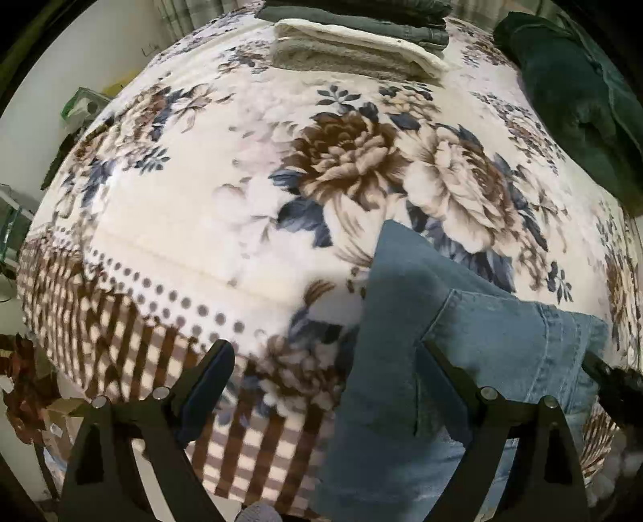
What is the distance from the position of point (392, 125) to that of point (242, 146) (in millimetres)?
206

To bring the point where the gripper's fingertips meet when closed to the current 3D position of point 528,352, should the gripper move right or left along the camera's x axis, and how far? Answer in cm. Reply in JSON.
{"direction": "right", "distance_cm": 18.9}

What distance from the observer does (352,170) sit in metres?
0.26

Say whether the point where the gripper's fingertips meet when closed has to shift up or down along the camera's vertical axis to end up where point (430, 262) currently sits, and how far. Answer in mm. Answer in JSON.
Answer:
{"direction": "up", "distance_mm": 44}

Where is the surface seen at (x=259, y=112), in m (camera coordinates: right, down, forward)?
(-0.096, -0.238, 0.300)

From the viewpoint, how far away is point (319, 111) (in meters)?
0.30

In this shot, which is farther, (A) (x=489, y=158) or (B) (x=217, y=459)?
(A) (x=489, y=158)

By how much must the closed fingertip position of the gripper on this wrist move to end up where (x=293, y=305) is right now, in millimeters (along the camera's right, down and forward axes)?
(-26, -6, 80)

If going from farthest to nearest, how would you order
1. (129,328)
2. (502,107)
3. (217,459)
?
1. (502,107)
2. (129,328)
3. (217,459)

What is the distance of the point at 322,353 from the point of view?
0.20 metres

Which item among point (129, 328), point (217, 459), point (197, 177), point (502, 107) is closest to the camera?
point (217, 459)

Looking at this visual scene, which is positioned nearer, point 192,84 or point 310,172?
point 310,172

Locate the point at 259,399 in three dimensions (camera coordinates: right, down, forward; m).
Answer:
(-0.054, 0.106, 0.182)

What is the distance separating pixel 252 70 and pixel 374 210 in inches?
15.68

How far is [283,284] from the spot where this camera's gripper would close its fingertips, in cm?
10.0

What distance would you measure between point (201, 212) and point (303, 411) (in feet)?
0.75

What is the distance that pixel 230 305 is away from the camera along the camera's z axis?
21.1 cm

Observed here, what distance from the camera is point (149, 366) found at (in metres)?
0.18

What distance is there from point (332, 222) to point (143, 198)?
10.22 inches

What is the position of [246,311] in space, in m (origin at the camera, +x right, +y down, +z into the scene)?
(-0.068, 0.035, 0.209)

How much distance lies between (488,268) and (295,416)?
24.2 cm

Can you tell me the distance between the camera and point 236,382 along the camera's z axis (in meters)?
0.18

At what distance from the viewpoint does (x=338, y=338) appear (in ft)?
0.66

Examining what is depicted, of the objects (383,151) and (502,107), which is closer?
(383,151)

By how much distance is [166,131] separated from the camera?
0.30 metres

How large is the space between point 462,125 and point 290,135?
278 mm

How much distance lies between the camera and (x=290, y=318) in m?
0.21
